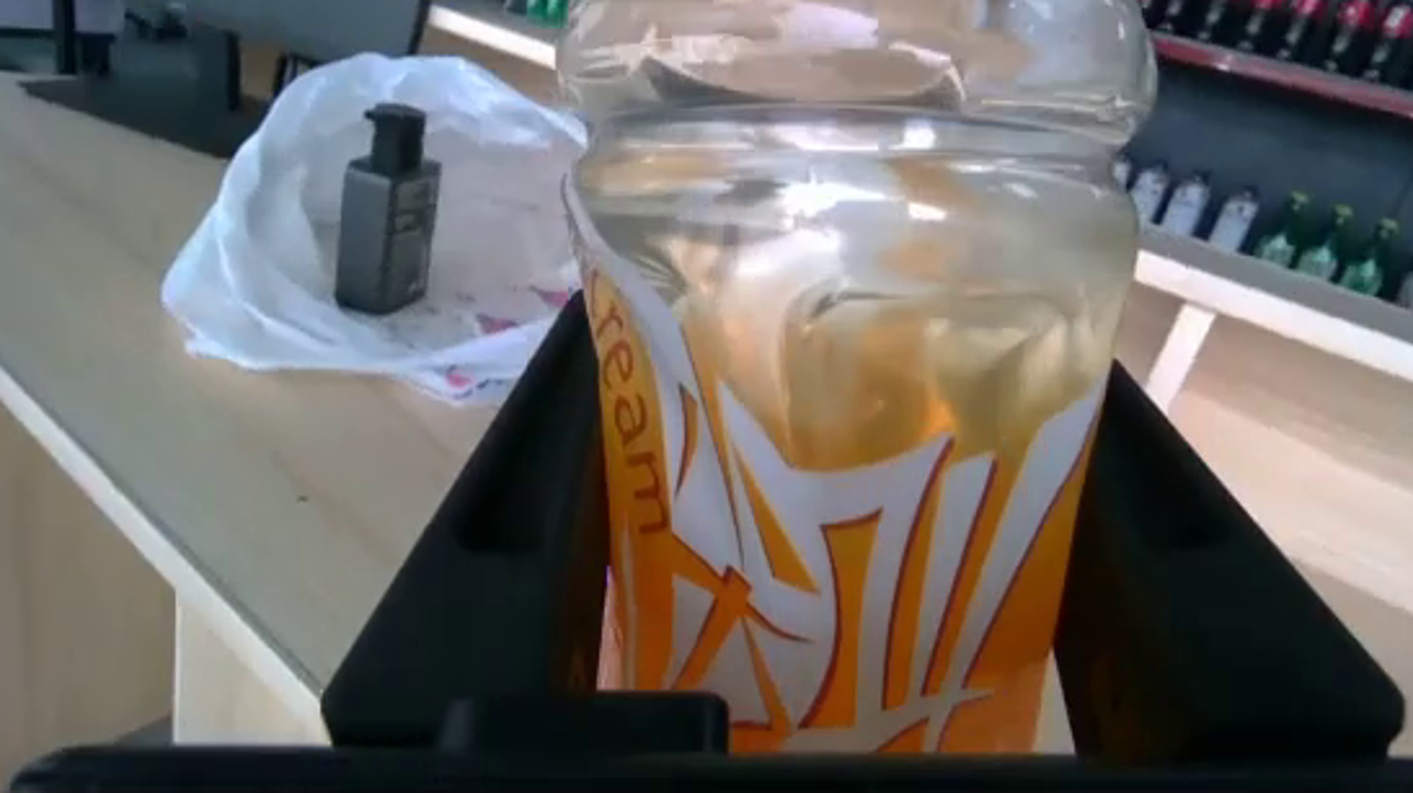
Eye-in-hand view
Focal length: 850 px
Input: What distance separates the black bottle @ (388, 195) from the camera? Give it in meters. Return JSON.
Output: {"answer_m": 0.575}
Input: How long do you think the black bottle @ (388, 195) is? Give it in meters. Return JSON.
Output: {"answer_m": 0.148}
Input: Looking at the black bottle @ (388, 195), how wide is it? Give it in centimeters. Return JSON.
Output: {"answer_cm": 6.2}
